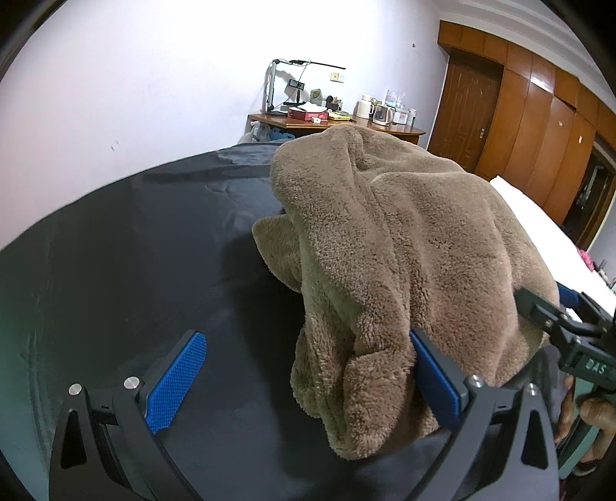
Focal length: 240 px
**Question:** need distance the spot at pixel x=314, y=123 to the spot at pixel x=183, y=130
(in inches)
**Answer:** It's about 34 in.

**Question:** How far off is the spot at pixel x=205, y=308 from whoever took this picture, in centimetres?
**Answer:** That's 17 cm.

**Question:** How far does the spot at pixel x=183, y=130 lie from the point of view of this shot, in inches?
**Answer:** Around 48 in.

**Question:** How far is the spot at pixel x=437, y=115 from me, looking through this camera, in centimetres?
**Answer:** Maybe 281 cm.

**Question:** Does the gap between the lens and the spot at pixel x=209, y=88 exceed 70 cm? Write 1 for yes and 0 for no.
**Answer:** 1

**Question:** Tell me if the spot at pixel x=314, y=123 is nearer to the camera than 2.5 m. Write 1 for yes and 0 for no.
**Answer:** 1

